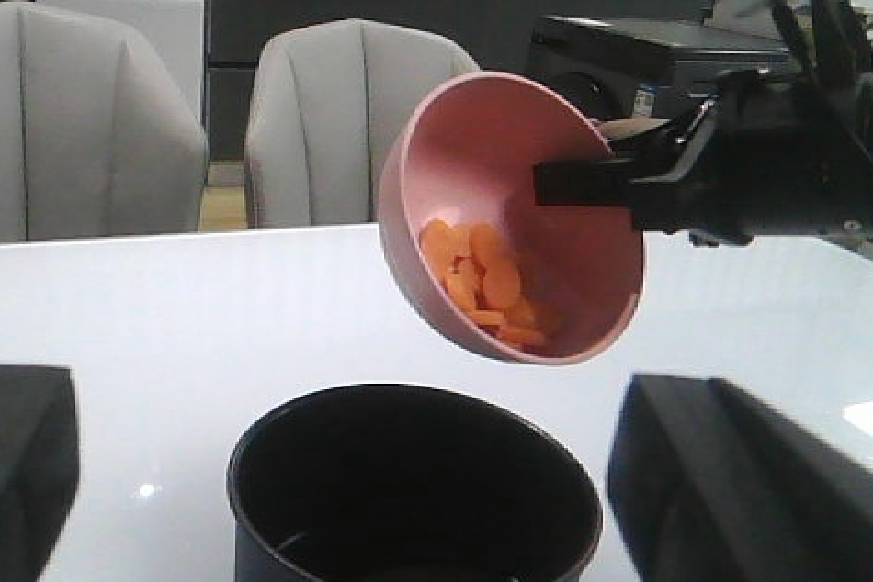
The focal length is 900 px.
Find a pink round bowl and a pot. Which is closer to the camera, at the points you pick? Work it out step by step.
Pink round bowl: at (473, 142), depth ≈ 42.4 cm
Pot: at (416, 538), depth ≈ 52.3 cm
Compare the depths: 42.4 < 52.3
Closer to the camera: pink round bowl
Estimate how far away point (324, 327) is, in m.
0.776
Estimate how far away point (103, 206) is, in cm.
131.7
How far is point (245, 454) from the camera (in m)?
0.446
